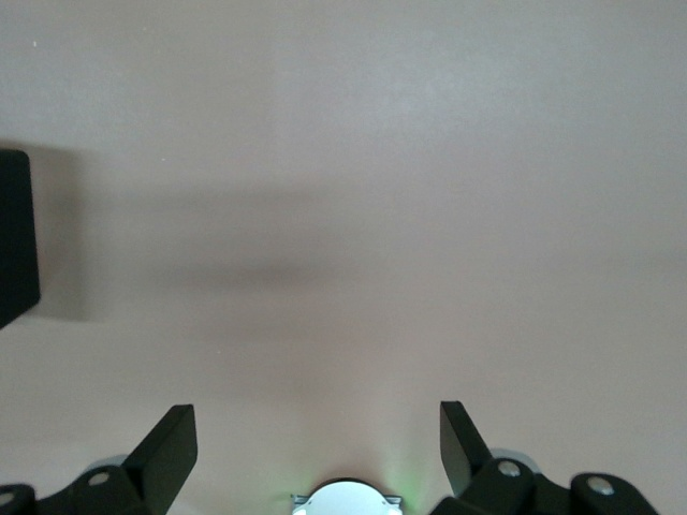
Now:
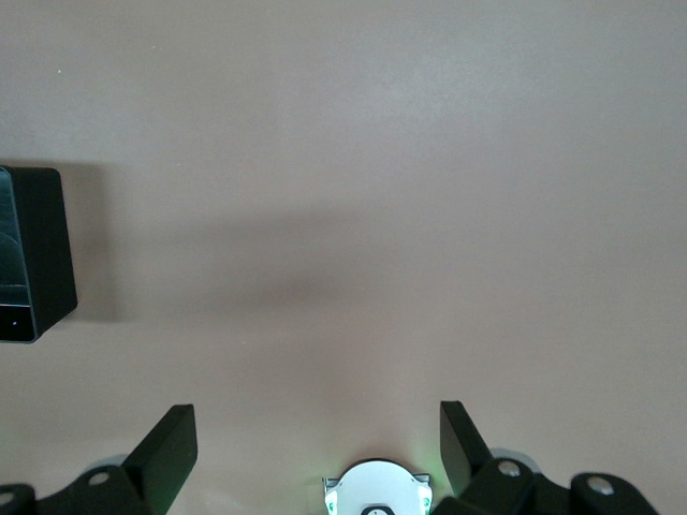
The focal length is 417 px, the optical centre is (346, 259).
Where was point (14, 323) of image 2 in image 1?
out of view
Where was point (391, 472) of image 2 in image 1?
[362, 493]
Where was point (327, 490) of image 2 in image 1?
[296, 507]
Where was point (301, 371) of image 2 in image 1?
[277, 385]
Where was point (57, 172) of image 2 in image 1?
[26, 155]
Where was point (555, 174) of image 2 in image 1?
[557, 204]
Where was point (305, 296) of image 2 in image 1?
[288, 309]
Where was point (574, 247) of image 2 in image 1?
[569, 280]
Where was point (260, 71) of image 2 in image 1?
[259, 67]
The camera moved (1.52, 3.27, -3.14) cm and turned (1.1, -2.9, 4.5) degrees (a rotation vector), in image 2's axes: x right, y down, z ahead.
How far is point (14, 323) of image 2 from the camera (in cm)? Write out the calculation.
In image 1: out of view, so can't triangulate
Depth ≈ 58.8 cm
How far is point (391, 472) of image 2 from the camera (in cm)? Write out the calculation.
In image 1: (362, 493)
Lens distortion: small
Without the rotation = (362, 493) rotated by (-1.1, 2.9, -4.5) degrees = (402, 502)
Disparity in y = 502 - 472 = 30 px
Pixels from centre = 502 - 259 = 243 px
Depth = (focal length × move down - pixels from centre × move ahead) / disparity = (417 × 3.27 - 243 × (-3.14)) / 30 = (1363.59 - (-763.02)) / 30 = 2126.61 / 30 = 70.9 cm
